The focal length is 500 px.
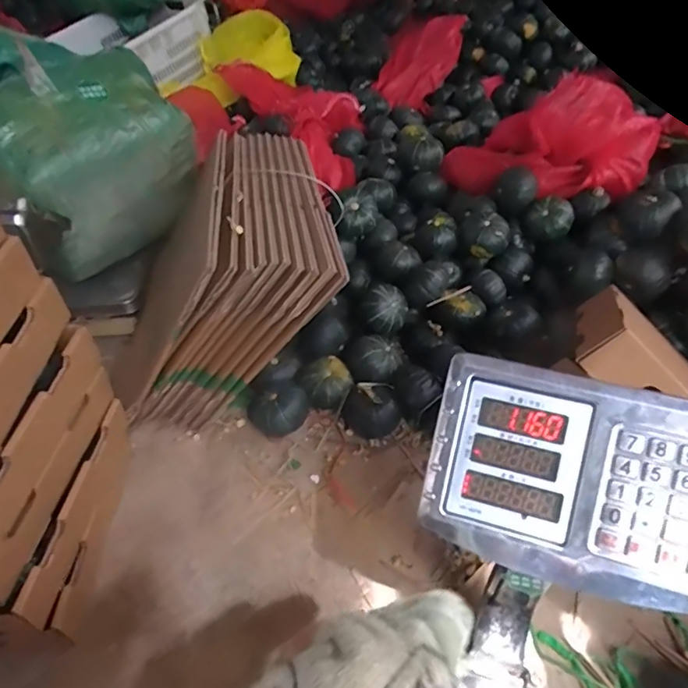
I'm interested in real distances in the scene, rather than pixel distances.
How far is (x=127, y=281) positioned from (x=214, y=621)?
2.174 feet

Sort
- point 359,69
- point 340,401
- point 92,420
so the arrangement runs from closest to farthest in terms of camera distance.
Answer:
point 92,420
point 340,401
point 359,69

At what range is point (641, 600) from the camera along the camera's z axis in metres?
0.39

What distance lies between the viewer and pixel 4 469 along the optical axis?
1.716 feet

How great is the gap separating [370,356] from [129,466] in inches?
16.89

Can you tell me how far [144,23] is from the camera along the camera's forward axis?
1.94 meters

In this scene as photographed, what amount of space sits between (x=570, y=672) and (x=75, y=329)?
0.74m

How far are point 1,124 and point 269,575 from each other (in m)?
0.81

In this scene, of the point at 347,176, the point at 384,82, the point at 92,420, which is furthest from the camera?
the point at 384,82

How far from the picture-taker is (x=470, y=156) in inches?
47.48

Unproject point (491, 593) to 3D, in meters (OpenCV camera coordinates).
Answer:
(0.174, 0.293, 0.591)

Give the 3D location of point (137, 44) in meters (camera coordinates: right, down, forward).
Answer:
(-0.668, -0.969, 1.624)

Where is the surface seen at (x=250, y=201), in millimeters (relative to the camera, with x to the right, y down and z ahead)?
(-163, -247, 869)

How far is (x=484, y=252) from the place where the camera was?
98.9 cm

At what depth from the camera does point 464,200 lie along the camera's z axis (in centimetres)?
114.0

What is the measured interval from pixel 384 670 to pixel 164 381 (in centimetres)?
65.6

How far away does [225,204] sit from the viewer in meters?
0.80

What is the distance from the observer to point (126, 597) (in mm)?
668

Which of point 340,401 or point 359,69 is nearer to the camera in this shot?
point 340,401

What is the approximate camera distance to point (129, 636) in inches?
25.01

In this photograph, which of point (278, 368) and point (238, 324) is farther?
point (278, 368)

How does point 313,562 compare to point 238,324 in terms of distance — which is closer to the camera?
point 313,562

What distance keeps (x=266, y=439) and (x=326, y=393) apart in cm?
12.9
